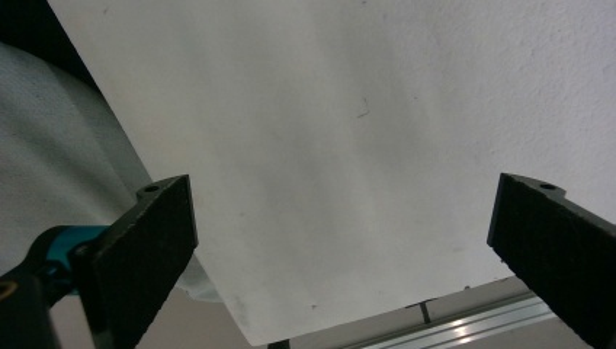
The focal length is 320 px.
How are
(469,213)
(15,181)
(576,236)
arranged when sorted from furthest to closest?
(15,181)
(469,213)
(576,236)

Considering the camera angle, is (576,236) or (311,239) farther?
(311,239)

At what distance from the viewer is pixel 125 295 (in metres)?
0.065

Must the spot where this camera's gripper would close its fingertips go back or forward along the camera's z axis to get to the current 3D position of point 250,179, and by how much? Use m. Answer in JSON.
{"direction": "forward", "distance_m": 0.030}

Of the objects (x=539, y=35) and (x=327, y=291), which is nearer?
(x=539, y=35)

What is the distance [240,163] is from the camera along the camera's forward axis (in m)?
0.140

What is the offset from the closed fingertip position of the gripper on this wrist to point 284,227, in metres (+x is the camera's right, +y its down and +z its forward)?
(-0.020, 0.019, 0.038)

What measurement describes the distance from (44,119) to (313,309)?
217mm

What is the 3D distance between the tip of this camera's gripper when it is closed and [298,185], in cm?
3.4

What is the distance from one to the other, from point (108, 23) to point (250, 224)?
101 millimetres

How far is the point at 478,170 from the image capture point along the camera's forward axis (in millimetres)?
143

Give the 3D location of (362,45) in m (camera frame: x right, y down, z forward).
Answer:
(0.022, -0.051, 0.126)

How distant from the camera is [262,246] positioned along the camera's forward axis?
0.502ft

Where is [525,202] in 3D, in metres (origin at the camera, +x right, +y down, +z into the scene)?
(0.057, 0.008, 0.082)

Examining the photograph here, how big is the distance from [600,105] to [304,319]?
0.554 feet

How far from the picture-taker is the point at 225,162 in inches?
5.52

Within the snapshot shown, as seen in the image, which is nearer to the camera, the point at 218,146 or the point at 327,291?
the point at 218,146

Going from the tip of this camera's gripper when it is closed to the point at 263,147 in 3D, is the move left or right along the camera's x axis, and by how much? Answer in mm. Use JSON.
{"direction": "left", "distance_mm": 28}

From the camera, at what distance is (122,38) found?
12.4cm

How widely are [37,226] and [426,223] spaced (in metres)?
0.257

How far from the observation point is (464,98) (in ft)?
0.436

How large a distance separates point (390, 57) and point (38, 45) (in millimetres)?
242

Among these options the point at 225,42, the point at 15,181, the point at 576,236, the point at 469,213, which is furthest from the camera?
the point at 15,181

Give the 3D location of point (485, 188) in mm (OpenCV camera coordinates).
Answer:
(82, 7, 145)

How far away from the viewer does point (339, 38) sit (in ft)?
0.411

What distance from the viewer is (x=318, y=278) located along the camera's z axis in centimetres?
15.9
